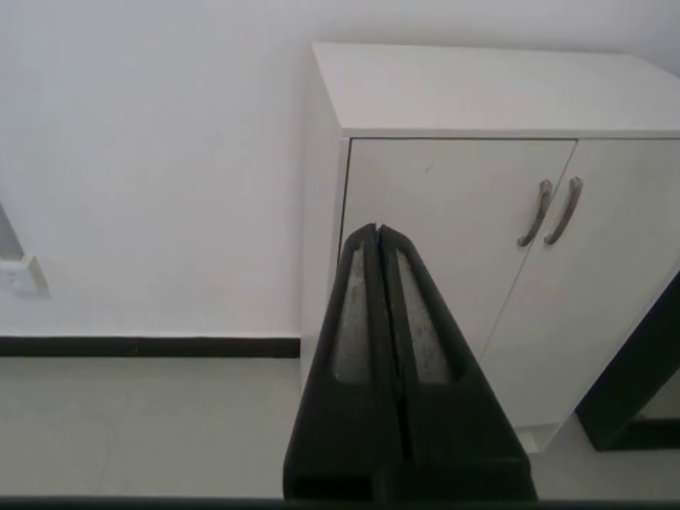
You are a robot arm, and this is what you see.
Of the surface at (97,211) and the surface at (67,330), the more distant from the viewpoint is the surface at (67,330).
The surface at (323,89) has a depth from the camera of 429 millimetres.
The 3D distance between the surface at (67,330) and the surface at (217,261) comes to 336 millimetres.
For the surface at (465,298) versus the surface at (548,337), the deeper object is the surface at (548,337).
